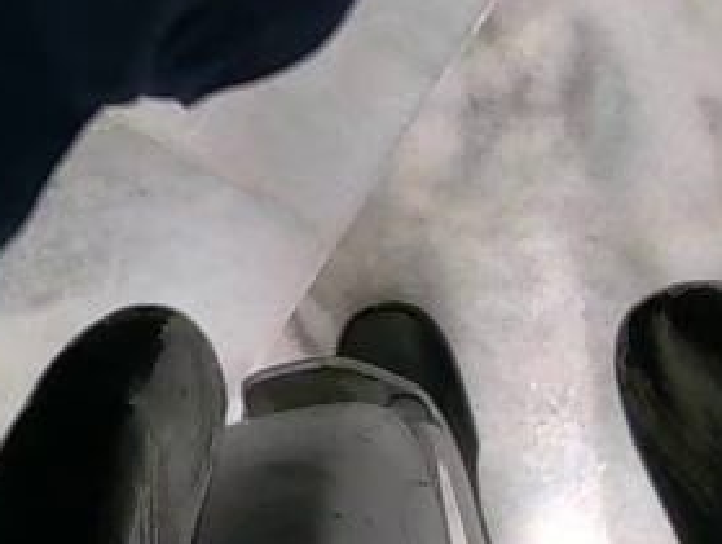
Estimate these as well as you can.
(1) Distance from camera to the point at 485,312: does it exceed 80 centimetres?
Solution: nope
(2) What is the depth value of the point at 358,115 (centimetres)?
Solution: approximately 61.2 centimetres
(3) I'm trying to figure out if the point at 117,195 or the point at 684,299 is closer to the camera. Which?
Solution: the point at 684,299
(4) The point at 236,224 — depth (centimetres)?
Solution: approximately 61.7 centimetres
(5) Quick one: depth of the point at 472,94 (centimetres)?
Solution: approximately 61.1 centimetres
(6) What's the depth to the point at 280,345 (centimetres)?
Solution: approximately 62.4 centimetres
